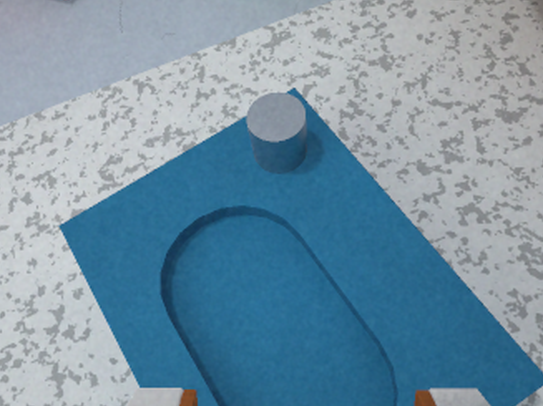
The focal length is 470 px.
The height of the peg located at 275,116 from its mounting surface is 1.8 cm.
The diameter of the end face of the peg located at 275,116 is 1.8 cm.
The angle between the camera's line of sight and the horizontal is 62 deg.
